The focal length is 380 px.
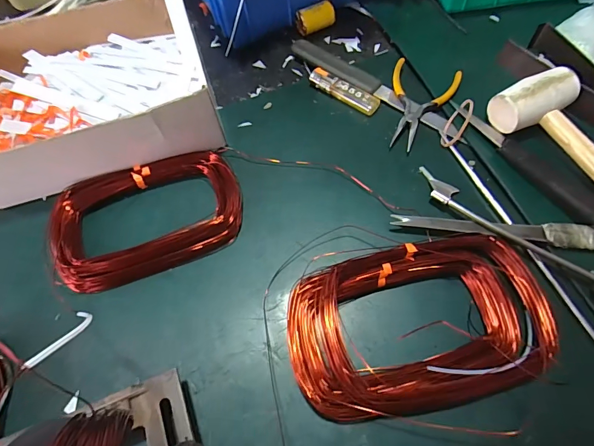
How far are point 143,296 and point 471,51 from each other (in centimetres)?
45.1

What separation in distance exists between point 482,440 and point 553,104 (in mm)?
307

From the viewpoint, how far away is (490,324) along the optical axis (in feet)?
0.974

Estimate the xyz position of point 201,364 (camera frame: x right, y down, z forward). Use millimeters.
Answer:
(-79, 116, 315)

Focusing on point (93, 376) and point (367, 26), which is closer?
point (93, 376)

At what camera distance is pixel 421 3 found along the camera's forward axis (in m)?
0.488

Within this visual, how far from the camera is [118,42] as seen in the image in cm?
43.7

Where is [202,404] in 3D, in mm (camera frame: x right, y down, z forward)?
(-73, 141, 298)

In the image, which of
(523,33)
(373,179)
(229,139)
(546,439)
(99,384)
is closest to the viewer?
(546,439)

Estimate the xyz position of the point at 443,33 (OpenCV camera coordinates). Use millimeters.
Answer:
(182, -235, 462)

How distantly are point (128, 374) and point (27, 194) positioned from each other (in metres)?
0.213

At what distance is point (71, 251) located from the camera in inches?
13.91

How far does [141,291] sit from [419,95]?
1.154 feet

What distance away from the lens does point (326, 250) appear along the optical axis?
346 mm

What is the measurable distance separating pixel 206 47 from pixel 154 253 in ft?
0.946

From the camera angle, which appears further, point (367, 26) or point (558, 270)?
point (367, 26)

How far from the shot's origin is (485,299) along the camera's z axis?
0.303 m

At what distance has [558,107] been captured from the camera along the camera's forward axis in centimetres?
36.8

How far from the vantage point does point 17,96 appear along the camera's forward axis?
1.291 feet

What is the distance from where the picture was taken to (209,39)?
0.499 metres

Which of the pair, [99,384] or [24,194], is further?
[24,194]

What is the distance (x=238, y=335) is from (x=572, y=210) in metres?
0.316

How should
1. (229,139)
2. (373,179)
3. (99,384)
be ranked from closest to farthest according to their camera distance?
(99,384) → (373,179) → (229,139)
